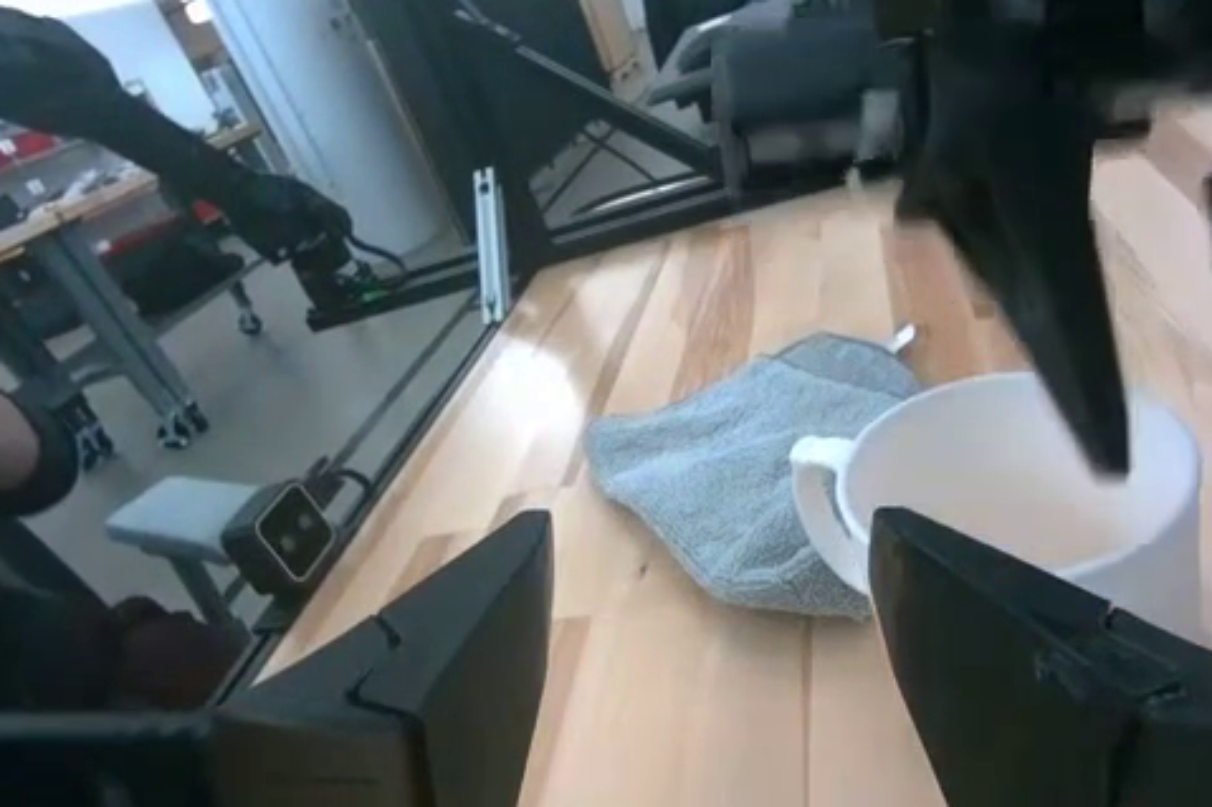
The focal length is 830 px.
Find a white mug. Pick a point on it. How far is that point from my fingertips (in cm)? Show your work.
Where the fingertips would meet: at (713, 539), depth ≈ 10.9 cm
White mug: at (965, 456), depth ≈ 24.4 cm
Ahead = object depth − fingertip depth = 24.4 − 10.9 = 13.5 cm
Right of the fingertips ≈ 8.8 cm
Down from the fingertips ≈ -0.2 cm
Straight-line distance = √(ahead² + right² + down²) = √(13.5² + 8.8² + (-0.2)²) = 16.1 cm
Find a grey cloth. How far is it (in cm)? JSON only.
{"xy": [689, 459], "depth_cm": 40.1}
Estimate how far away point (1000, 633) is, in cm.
7.5
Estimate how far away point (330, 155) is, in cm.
383.5
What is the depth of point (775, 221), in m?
0.69
